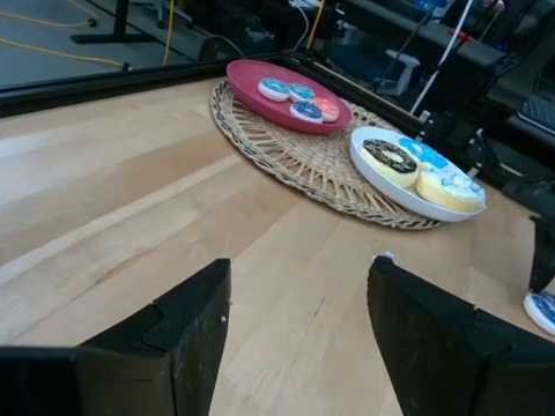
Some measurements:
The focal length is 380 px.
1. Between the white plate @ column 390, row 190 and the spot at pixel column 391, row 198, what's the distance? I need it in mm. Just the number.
10
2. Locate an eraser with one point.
Not in view.
